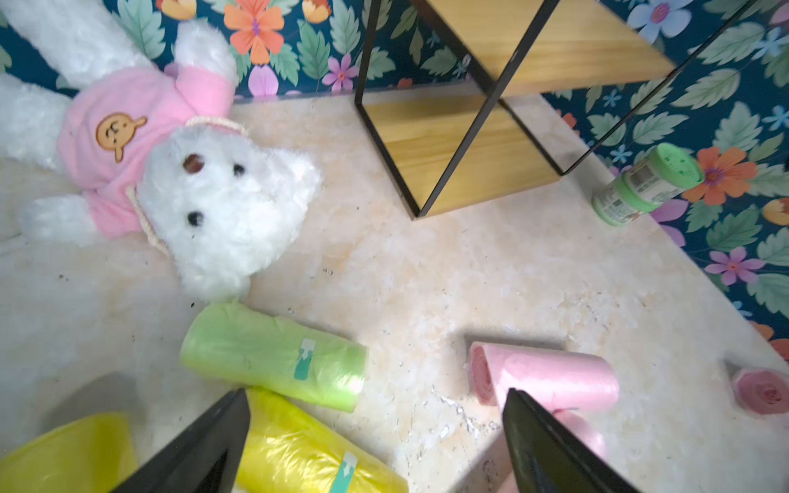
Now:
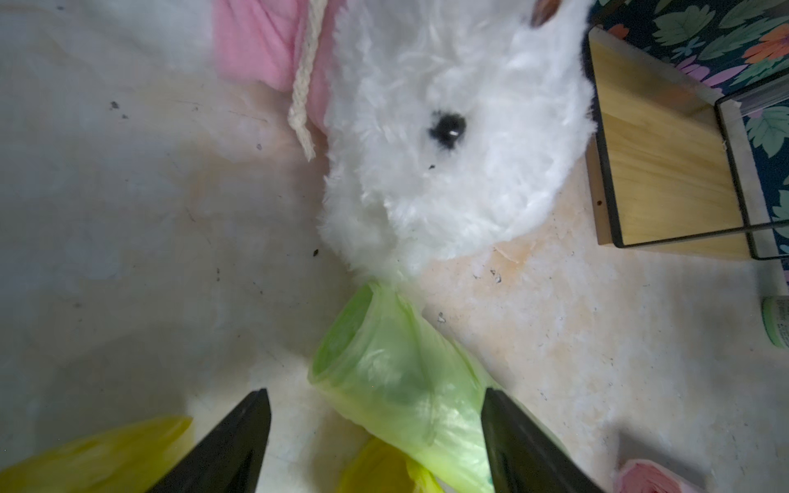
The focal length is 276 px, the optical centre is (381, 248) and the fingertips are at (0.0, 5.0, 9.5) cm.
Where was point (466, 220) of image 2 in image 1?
[227, 250]
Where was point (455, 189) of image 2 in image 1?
[211, 240]
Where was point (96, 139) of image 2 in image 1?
[54, 296]
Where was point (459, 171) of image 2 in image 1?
[206, 232]
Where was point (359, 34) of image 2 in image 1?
[144, 201]
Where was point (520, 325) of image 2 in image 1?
[355, 294]
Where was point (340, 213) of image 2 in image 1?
[187, 276]
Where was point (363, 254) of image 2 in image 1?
[211, 292]
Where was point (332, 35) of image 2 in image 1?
[139, 204]
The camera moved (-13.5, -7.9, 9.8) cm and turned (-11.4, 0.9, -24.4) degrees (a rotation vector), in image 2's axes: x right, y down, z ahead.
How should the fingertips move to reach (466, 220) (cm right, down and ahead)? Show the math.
In image 1: (227, 250)
Lens distortion: small
Corrected for the turn = (227, 250) rotated by (11.4, -0.9, 24.4) degrees = (240, 127)
Parallax in x = 240 - 466 = -226 px
Pixels from centre = 240 - 381 = -141 px
Depth = (focal length * move right - pixels from centre * move ahead) / parallax = (276 * (-13.5) - (-141) * 9.8) / (-226) = (-3726 - (-1381.8)) / (-226) = -2344.2 / (-226) = 10.4 cm
Right of the camera = (x - centre x) * depth / focal length = (466 - 381) * 10.4 / 276 = 3.2 cm
Down from the camera = (y - centre y) * depth / focal length = (220 - 248) * 10.4 / 276 = -1.1 cm
Offset = (right, down, depth) - fingertips = (3.2, -1.1, 10.4) - (0.0, 5.0, 9.5) = (3.2, -6.1, 0.9) cm
Is that point where the fingertips would close? no
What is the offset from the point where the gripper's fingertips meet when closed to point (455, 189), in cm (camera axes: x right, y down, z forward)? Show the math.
In image 1: (211, 240)
Lens distortion: small
Corrected for the turn = (211, 240) rotated by (11.4, -0.9, 24.4) degrees = (228, 109)
Parallax in x = 228 - 455 = -227 px
Pixels from centre = 228 - 381 = -153 px
Depth = (focal length * move right - pixels from centre * move ahead) / parallax = (276 * (-13.5) - (-153) * 9.8) / (-227) = (-3726 - (-1499.4)) / (-227) = -2226.6 / (-227) = 9.8 cm
Right of the camera = (x - centre x) * depth / focal length = (455 - 381) * 9.8 / 276 = 2.6 cm
Down from the camera = (y - centre y) * depth / focal length = (189 - 248) * 9.8 / 276 = -2.1 cm
Offset = (right, down, depth) - fingertips = (2.6, -2.1, 9.8) - (0.0, 5.0, 9.5) = (2.6, -7.1, 0.3) cm
Is that point where the fingertips would close? no
